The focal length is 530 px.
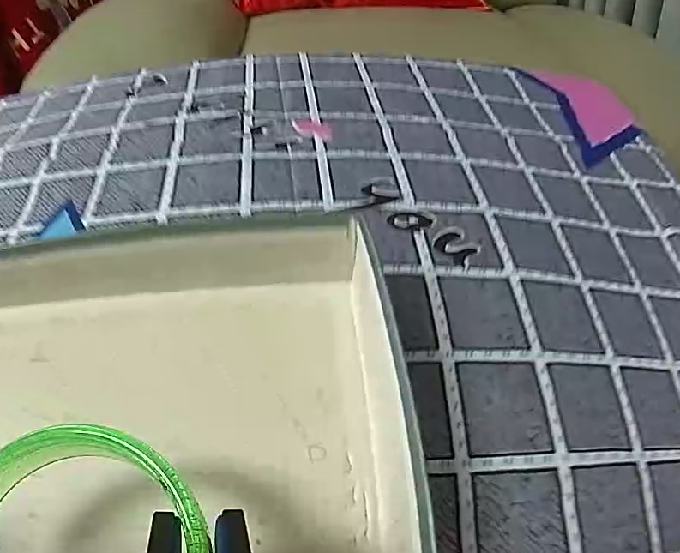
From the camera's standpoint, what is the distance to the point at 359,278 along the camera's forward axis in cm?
19.4

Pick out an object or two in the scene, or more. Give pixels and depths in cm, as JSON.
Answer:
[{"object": "cream tray", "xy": [70, 361], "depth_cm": 17.7}]

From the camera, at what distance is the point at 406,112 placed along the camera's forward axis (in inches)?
12.48

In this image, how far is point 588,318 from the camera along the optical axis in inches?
8.52

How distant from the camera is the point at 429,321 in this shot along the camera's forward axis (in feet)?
0.669

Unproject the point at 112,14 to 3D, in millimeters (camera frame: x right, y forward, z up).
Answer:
(-270, 606, 372)

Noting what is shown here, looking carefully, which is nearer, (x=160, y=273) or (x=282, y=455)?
(x=282, y=455)

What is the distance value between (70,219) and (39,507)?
151mm

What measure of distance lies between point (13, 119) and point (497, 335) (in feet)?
1.121

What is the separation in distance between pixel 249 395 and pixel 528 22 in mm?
881

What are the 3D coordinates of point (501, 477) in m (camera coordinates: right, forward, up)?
(0.057, 0.163, -0.062)

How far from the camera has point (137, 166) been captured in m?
0.267

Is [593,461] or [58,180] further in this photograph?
[58,180]

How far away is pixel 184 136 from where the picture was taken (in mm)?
286

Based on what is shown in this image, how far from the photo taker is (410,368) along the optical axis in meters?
0.188

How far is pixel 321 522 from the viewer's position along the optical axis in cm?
14.6

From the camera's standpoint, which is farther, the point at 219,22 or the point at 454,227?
the point at 219,22

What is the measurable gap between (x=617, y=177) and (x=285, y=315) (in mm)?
239
